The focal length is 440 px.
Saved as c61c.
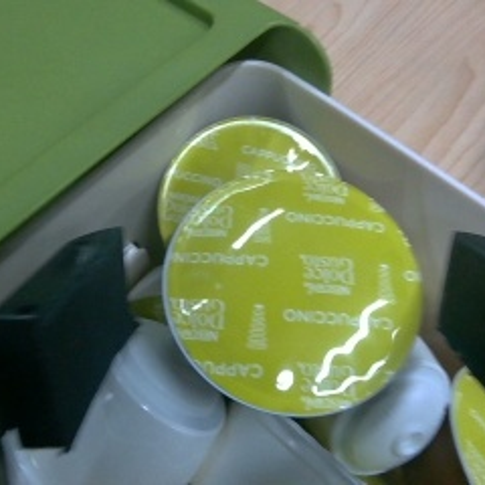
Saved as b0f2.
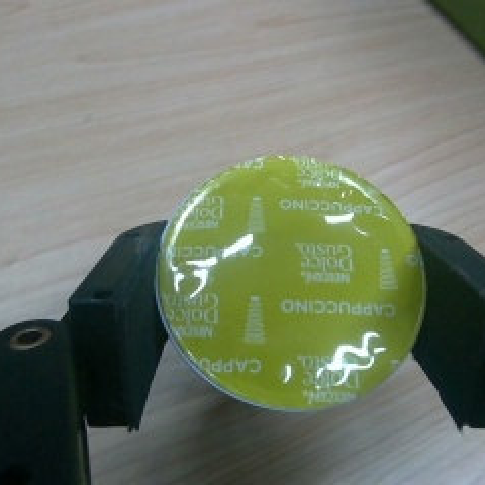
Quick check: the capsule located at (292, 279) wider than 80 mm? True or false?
False
